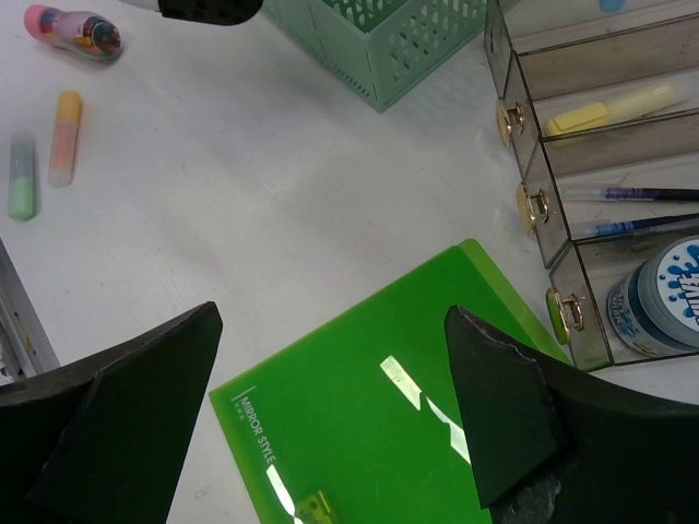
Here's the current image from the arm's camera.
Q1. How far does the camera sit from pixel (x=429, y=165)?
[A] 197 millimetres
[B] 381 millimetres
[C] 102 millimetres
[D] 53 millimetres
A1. [B]

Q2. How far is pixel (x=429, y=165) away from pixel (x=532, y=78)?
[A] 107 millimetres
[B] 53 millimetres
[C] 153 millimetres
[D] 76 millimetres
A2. [A]

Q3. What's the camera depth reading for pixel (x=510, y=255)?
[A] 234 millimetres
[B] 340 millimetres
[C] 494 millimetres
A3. [B]

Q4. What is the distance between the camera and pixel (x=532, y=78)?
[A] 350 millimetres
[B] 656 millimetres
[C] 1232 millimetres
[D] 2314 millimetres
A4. [A]

